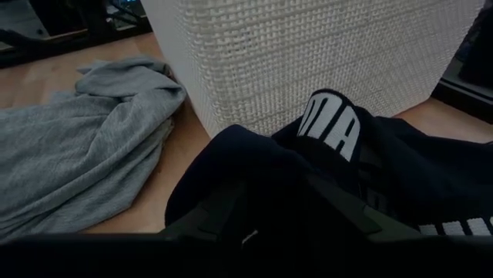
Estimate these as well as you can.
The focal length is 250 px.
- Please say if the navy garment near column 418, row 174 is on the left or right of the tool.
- Right.
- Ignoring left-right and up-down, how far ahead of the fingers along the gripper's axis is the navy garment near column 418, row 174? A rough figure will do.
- 1 inch.
